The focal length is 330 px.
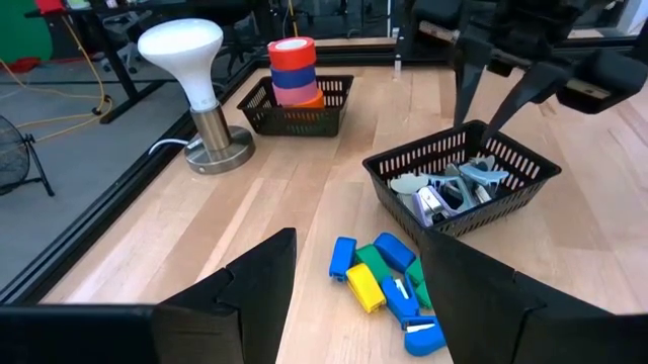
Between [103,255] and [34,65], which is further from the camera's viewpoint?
[34,65]

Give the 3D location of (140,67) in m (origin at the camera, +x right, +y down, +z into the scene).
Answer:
(-2.039, -1.294, 3.550)

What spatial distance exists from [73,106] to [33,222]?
1.670 metres

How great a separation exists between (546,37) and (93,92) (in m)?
3.904

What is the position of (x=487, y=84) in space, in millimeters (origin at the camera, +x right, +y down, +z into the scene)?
(279, -176, 565)

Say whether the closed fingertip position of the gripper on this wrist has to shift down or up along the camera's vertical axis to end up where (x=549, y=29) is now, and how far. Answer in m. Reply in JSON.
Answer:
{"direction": "up", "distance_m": 0.148}

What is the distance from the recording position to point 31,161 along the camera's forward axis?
2.128 metres

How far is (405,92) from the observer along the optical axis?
57.3 centimetres

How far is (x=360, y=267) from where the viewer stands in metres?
0.290

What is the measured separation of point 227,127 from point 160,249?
0.188m

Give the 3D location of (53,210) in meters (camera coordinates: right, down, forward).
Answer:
(-1.536, 0.142, 1.819)

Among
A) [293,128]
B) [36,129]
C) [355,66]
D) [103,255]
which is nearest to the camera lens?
[103,255]

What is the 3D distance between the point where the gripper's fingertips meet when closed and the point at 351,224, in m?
0.243

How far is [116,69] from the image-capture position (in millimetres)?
2704

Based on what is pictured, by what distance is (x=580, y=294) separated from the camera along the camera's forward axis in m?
0.267

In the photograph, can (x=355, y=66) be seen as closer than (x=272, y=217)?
No

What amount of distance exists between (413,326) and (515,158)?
0.212m

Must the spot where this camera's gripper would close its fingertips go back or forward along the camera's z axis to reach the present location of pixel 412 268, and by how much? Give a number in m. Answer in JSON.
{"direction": "forward", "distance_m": 0.177}

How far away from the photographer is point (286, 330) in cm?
27.0

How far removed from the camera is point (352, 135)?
483 millimetres

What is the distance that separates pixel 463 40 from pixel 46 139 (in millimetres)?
3214

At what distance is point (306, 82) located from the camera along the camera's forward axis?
0.449 m

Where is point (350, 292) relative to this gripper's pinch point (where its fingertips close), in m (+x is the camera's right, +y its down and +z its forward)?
(0.011, 0.076, 0.180)

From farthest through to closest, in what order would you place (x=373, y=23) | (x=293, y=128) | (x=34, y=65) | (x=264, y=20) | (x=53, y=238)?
1. (x=34, y=65)
2. (x=373, y=23)
3. (x=264, y=20)
4. (x=53, y=238)
5. (x=293, y=128)

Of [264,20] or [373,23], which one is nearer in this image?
[264,20]

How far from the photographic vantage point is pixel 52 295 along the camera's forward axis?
32.1 centimetres

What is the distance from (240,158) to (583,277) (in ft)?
1.309
